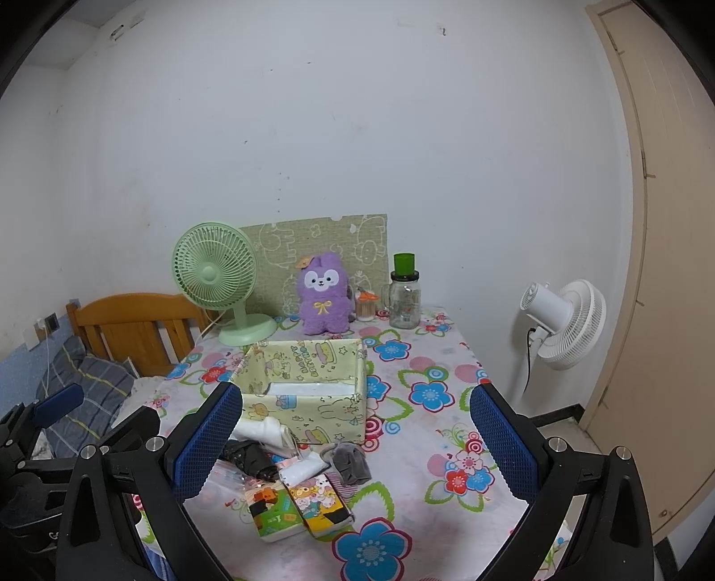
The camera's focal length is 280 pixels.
**Quick one: point x=477, y=413 or point x=337, y=400, which is farther out from the camera?**
Point x=337, y=400, it's more distant.

**Which one is more distant from the lens: point x=335, y=182 or point x=202, y=456?**
The farther one is point x=335, y=182.

**I'm trying to figure out if point x=325, y=351 or point x=460, y=448 is closer to the camera. Which?**
Closer: point x=460, y=448

**Tell me the distance from the viewpoint to point x=584, y=376. Give it in cm.**
Approximately 96.9 centimetres.

**What distance separates point x=337, y=400 from point x=477, y=413 in cm?**
Estimated: 25.3 centimetres.

**How distant is point x=325, y=351 from point x=460, y=448 in cm?**
Around 27.5 centimetres.

